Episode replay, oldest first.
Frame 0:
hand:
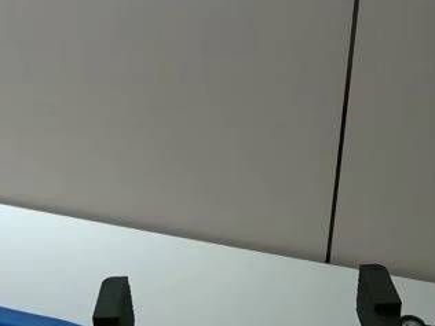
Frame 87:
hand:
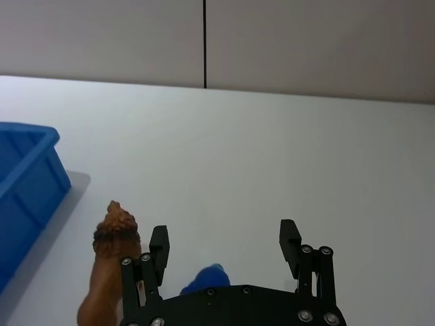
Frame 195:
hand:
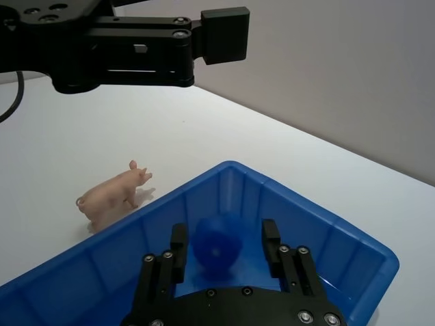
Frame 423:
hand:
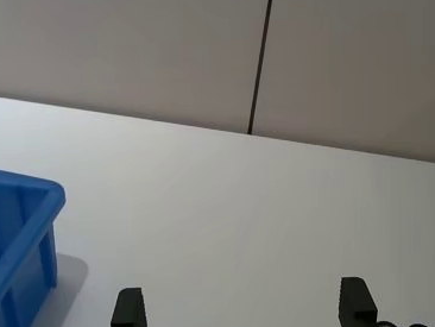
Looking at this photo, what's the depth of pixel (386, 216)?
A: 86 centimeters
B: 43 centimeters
B
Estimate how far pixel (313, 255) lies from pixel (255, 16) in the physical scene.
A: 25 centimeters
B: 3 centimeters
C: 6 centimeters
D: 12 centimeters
A
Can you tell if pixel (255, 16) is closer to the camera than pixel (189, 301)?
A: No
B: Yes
A
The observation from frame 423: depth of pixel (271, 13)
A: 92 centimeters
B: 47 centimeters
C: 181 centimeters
B
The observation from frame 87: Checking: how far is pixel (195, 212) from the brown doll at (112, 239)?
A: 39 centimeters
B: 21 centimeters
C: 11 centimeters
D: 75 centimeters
C
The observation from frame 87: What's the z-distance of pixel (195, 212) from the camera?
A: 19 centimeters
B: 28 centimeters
B
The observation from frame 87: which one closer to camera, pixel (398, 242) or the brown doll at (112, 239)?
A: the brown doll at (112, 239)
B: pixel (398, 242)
A
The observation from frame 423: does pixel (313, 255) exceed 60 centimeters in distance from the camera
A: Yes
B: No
B
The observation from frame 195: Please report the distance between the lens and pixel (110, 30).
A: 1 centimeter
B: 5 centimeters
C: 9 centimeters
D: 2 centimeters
C
